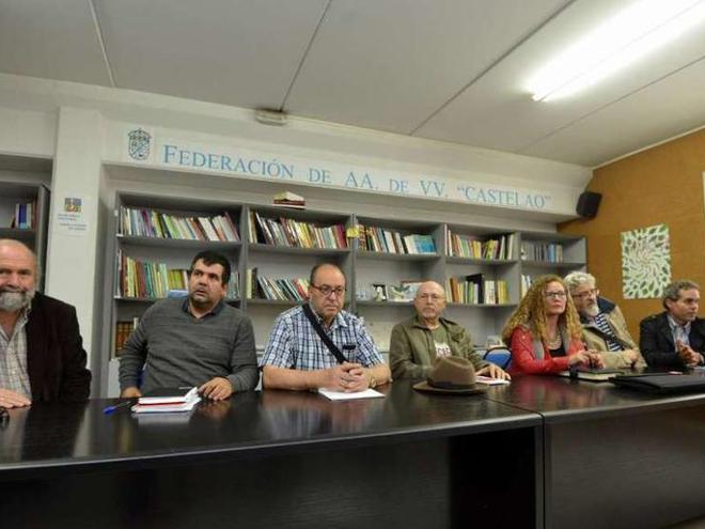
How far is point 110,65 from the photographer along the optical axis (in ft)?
8.80

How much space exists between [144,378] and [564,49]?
3001 millimetres

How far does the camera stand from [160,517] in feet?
3.52

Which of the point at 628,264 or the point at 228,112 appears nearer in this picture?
the point at 228,112

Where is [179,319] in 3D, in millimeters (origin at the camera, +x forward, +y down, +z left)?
(2087, 267, 847)

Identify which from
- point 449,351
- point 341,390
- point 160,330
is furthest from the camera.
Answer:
point 449,351

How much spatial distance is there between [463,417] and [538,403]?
0.31 meters

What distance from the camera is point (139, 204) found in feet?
11.1

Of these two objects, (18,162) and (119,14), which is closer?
(119,14)

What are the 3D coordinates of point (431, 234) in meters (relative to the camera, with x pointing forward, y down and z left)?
(4.16, -0.29, -0.76)

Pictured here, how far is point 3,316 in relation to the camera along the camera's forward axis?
162cm

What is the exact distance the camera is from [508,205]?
4.29 meters

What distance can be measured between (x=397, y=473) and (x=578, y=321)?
1.58m

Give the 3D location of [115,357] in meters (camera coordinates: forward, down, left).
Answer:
(3.09, 0.68, 1.72)

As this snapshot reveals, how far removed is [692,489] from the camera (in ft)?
5.37

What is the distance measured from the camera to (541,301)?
228cm

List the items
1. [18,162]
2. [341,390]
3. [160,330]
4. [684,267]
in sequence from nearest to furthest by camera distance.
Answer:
[341,390] < [160,330] < [18,162] < [684,267]

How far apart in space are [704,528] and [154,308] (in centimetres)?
244

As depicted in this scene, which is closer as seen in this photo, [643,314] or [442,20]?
[442,20]

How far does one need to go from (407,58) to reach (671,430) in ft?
7.65

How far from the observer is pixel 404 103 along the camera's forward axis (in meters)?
3.21

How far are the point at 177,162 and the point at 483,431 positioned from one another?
2988 mm

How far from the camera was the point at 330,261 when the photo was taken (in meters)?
3.88
